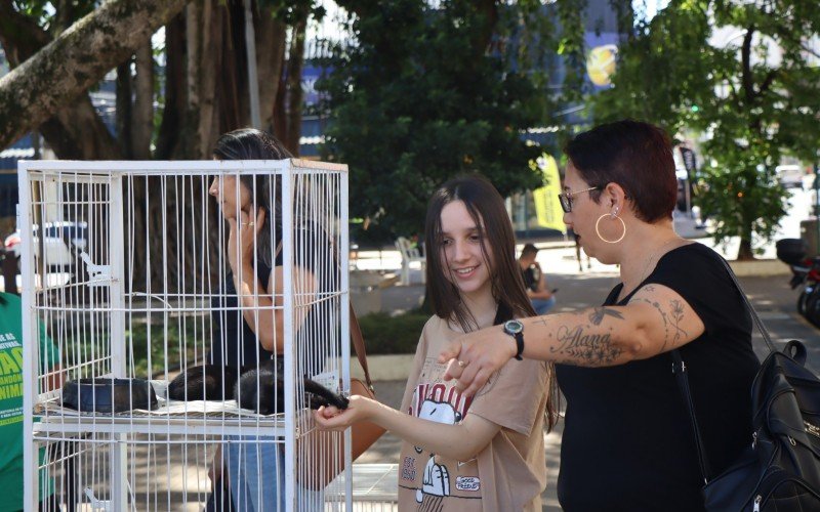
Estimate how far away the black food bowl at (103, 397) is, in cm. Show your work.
Endpoints: (61, 395), (156, 395)
True span ≈ 25.2 cm
Apparent span = 156 - 61 = 95 px
Focal length ≈ 1060 px
Depth = focal length · true span / apparent span = 1060 · 25.2 / 95 = 281.2 cm
